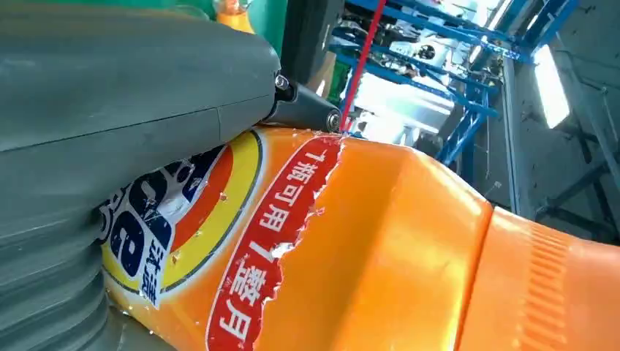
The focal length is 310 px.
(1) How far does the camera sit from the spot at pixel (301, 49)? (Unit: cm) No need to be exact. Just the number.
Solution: 91
